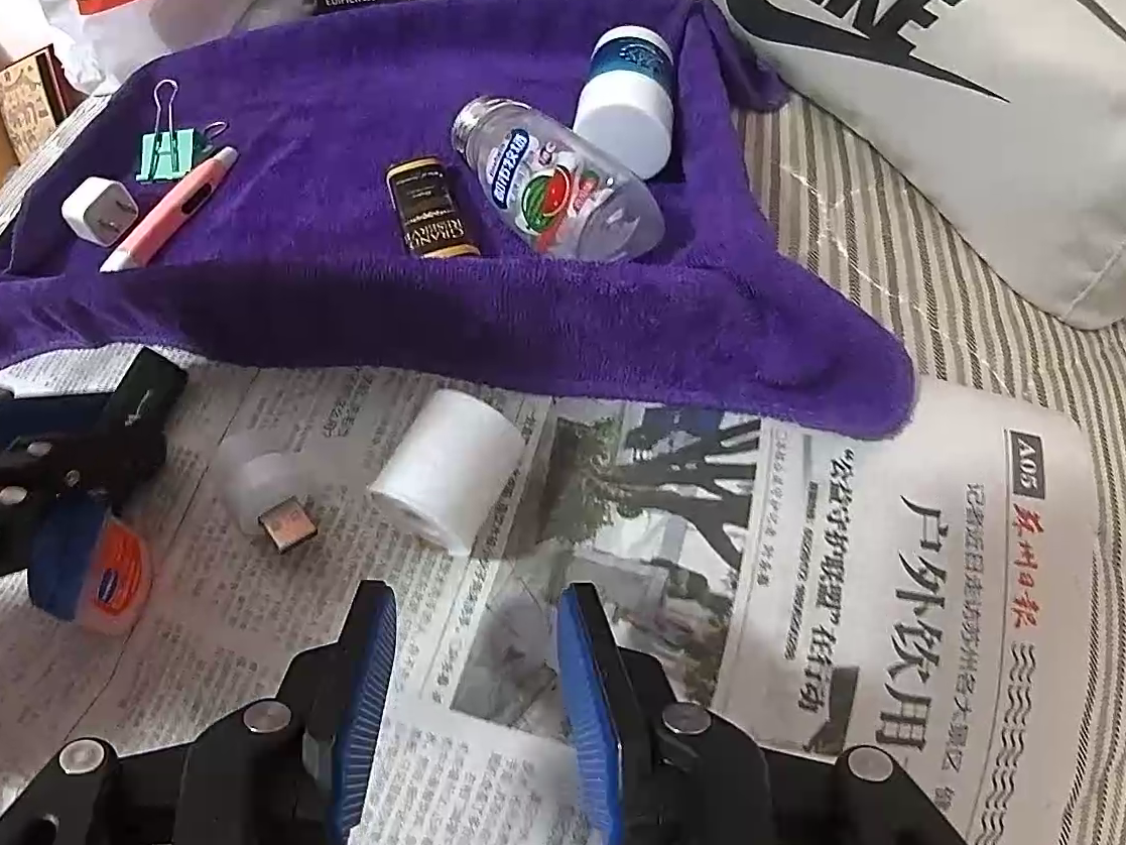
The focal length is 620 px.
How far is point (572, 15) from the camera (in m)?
0.25
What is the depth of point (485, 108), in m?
0.20
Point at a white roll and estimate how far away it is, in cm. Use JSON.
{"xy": [455, 460], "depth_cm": 13.7}
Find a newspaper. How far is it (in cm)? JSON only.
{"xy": [836, 592], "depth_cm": 13.2}
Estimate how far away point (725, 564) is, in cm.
14.2
